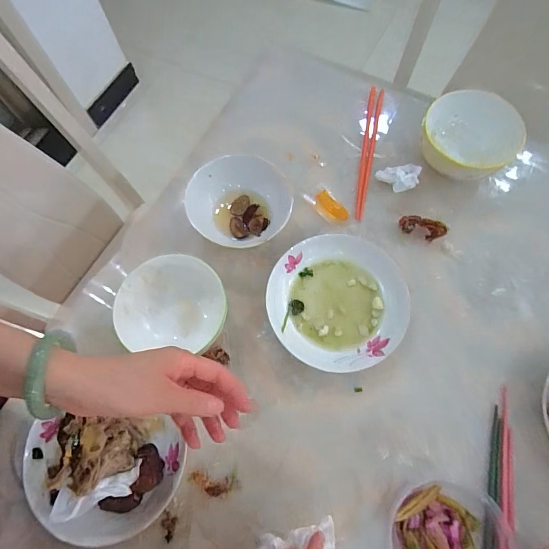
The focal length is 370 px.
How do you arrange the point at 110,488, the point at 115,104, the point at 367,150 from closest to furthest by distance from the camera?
the point at 110,488 < the point at 367,150 < the point at 115,104

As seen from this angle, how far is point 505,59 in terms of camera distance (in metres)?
0.612

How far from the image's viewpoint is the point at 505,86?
0.637 m

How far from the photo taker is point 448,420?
416 mm

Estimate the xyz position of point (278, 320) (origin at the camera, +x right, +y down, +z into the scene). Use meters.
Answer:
(0.005, 0.056, 0.446)

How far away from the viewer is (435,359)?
17.21 inches

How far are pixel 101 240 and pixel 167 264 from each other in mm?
479

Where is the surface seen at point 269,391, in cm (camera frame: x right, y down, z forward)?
(-0.6, 13.9, 44.2)

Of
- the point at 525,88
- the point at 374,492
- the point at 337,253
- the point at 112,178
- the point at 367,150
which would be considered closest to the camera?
the point at 374,492

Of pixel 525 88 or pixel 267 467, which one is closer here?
pixel 267 467

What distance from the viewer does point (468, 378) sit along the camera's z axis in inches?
16.89

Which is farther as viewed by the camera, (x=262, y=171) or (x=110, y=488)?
(x=262, y=171)

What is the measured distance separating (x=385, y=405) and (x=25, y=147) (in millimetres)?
683

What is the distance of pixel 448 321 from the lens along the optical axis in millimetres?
456

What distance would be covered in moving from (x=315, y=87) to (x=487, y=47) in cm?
29.1

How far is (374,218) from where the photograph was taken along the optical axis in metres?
0.515

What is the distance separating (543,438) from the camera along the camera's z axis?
1.333ft

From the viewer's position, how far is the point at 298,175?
542mm

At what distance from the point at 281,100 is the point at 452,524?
1.960 ft

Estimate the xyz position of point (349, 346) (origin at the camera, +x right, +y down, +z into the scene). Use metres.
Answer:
(0.090, 0.086, 0.446)

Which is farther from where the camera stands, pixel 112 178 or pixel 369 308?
pixel 112 178

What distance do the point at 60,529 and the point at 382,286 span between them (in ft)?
1.439

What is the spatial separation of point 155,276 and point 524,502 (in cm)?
48.6
